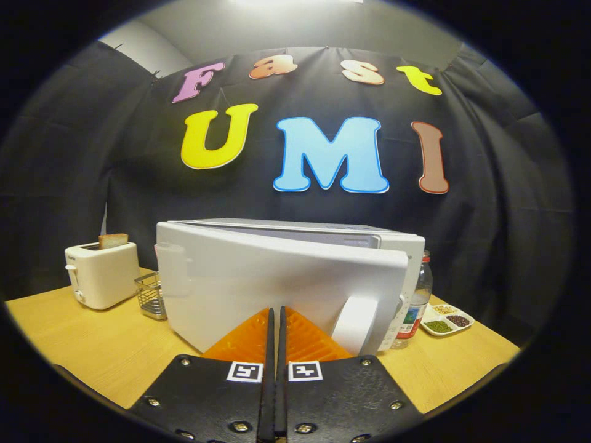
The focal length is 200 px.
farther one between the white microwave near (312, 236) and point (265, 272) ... The white microwave near (312, 236)
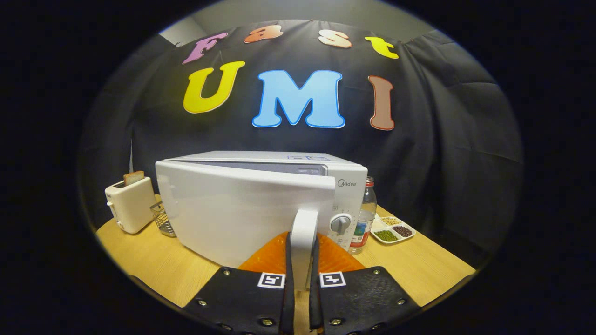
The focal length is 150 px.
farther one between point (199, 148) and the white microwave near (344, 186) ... Point (199, 148)
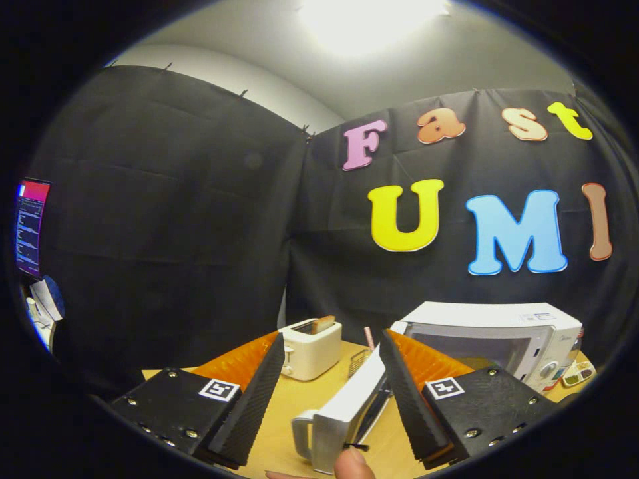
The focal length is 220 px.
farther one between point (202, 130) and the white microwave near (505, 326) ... Point (202, 130)
